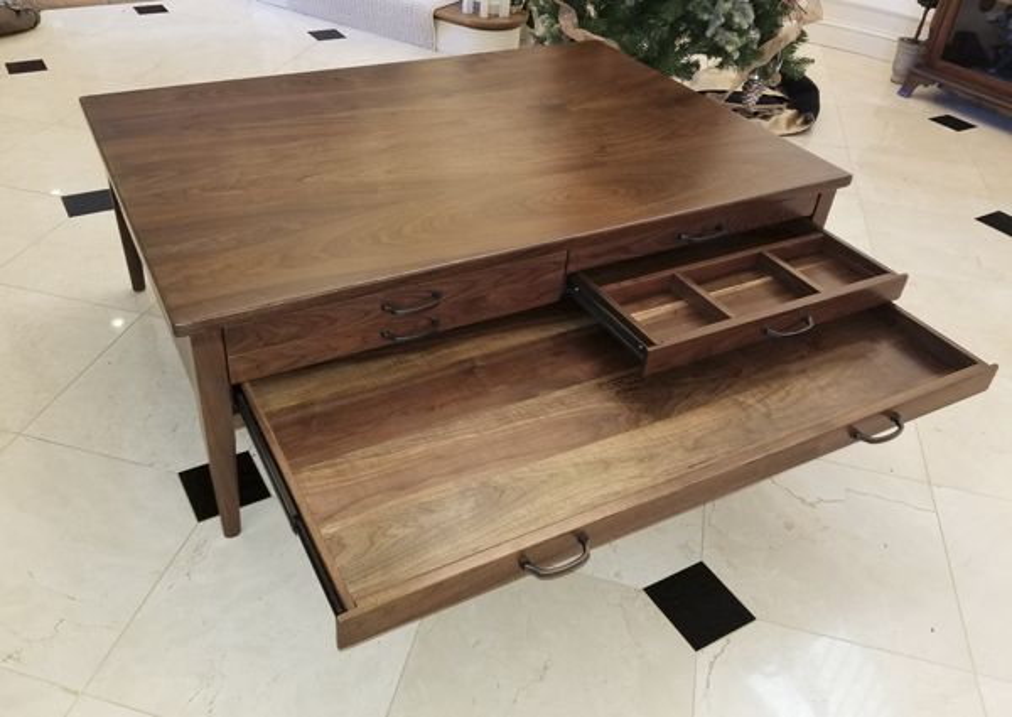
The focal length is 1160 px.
the sliding tray organizer length estimate: 0.56 m.
object length the wooden coffee table: 1.44 m.
larger camera distance the open large drawer at pixel x=559, y=442 or the sliding tray organizer: The sliding tray organizer.
